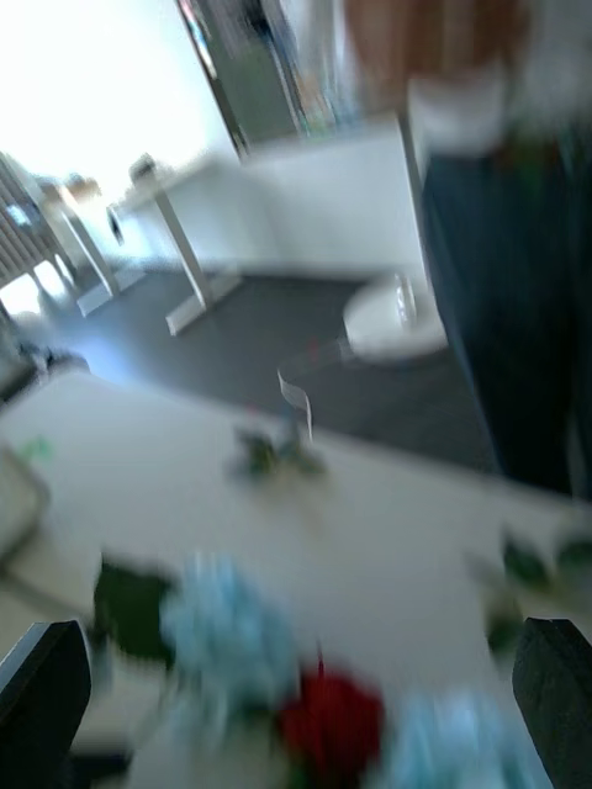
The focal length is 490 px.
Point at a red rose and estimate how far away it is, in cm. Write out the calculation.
Pixel: (333, 724)
Opposite edges: (293, 702), (378, 752)
Span in pixels = √((378 - 293)² + (752 - 702)²) = 99 px
Actual span ≈ 6.1 cm
Depth = focal length · actual span / span in pixels = 490 · 6.1 / 99 = 30.2 cm
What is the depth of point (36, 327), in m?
3.56
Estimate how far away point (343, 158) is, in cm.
206.0
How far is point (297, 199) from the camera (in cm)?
236.0
